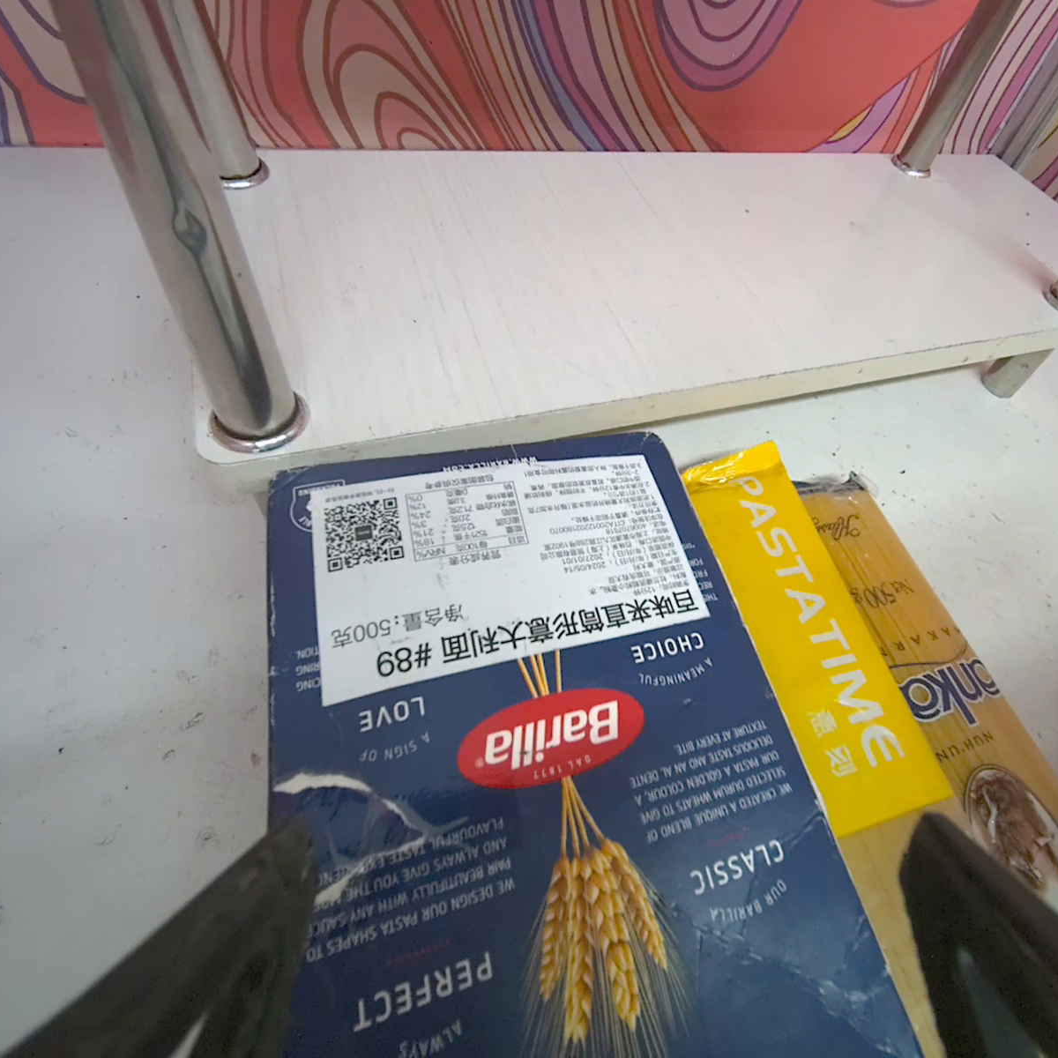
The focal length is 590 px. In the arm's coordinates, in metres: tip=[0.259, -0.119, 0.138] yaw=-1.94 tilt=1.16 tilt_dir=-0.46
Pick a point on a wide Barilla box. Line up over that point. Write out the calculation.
Wide Barilla box: pixel (533, 778)
Spot straight below the gripper: (556, 909)
Gap right in the image ≈ -0.008 m
Gap up in the image ≈ 0.026 m
Image right, in the arm's axes = (cos(yaw), sin(yaw)) = (cos(-1.94), sin(-1.94)) = (-0.361, -0.933)
Image up, in the arm's axes = (-sin(yaw), cos(yaw)) = (0.933, -0.361)
Move = gap right × image right + gap up × image up = -0.008 × (-0.361, -0.933) + 0.026 × (0.933, -0.361) = (0.027, -0.002) m
Target = tip + move = (0.259, -0.119) + (0.027, -0.002) = (0.286, -0.121) m
Distance to move = √(0.027² + (-0.002)²) = 0.027 m
Lined up before the move (within 0.02 m)? 0.027 ≥ 0.02, so no
